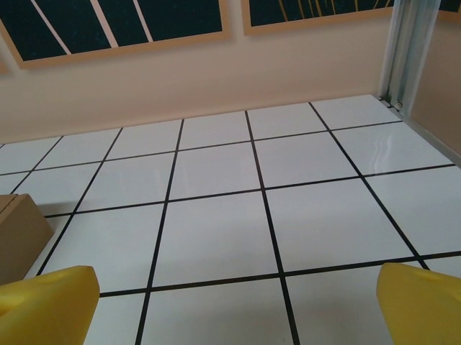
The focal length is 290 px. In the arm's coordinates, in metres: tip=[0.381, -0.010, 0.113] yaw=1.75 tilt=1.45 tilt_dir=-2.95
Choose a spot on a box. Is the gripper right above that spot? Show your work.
Box: pixel (18, 233)
Going straight down, the gripper lands: below the image
Offset right in the image ~ -0.189 m
Offset up in the image ~ 0.111 m
Image right, in the arm's axes = (cos(yaw), sin(yaw)) = (cos(1.75), sin(1.75)) = (-0.178, 0.984)
Image up, in the arm's axes = (-sin(yaw), cos(yaw)) = (-0.984, -0.178)
Move = offset right * image right + offset up * image up = -0.189 * (-0.178, 0.984) + 0.111 * (-0.984, -0.178) = (-0.076, -0.206) m
Target = tip + move = (0.381, -0.010) + (-0.076, -0.206) = (0.305, -0.216) m
Distance to move = sqrt((-0.076)**2 + (-0.206)**2) = 0.220 m
Lined up (within 0.02 m)? 0.220 >= 0.02, so no
